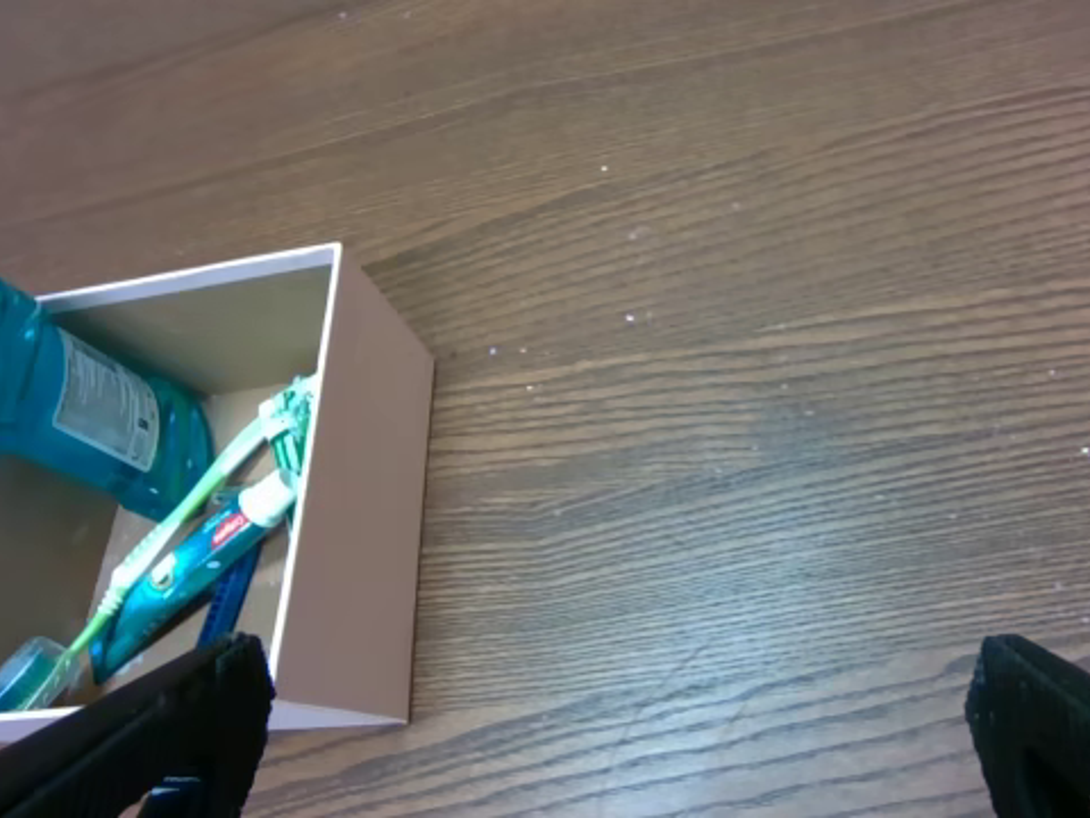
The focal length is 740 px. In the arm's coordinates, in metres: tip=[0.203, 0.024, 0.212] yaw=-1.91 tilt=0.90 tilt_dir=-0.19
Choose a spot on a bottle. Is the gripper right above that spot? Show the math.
Bottle: at (46, 407)
Spot straight below the gripper: (716, 738)
Offset right in the image ≈ -0.270 m
Offset up in the image ≈ 0.124 m
Image right, in the arm's axes = (cos(yaw), sin(yaw)) = (cos(-1.91), sin(-1.91)) = (-0.333, -0.943)
Image up, in the arm's axes = (-sin(yaw), cos(yaw)) = (0.943, -0.333)
Move = offset right · image right + offset up · image up = -0.270 · (-0.333, -0.943) + 0.124 · (0.943, -0.333) = (0.207, 0.213) m
New position = tip + move = (0.203, 0.024) + (0.207, 0.213) = (0.410, 0.237) m
Distance to move = √(0.207² + 0.213²) = 0.297 m
Lined up (within 0.02 m)? 0.297 ≥ 0.02, so no
